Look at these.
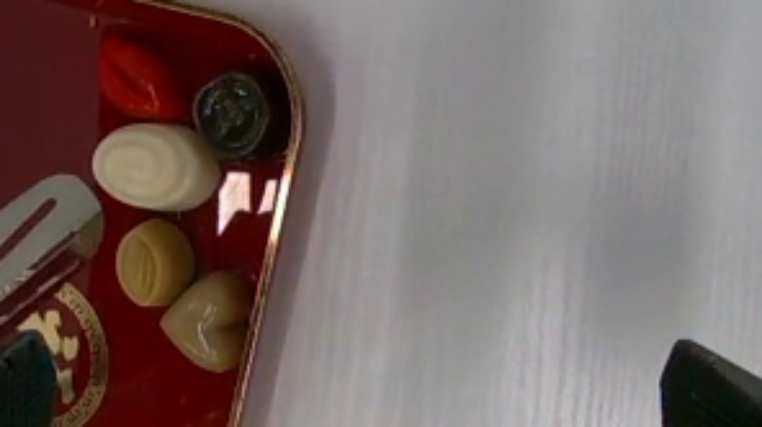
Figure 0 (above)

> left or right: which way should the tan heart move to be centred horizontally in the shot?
right
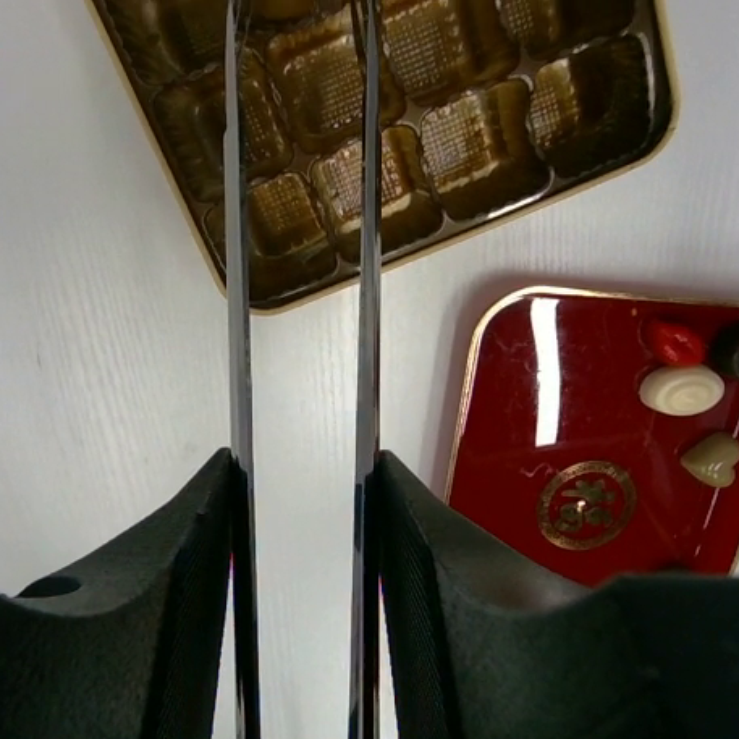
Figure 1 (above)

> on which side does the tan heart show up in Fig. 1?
right
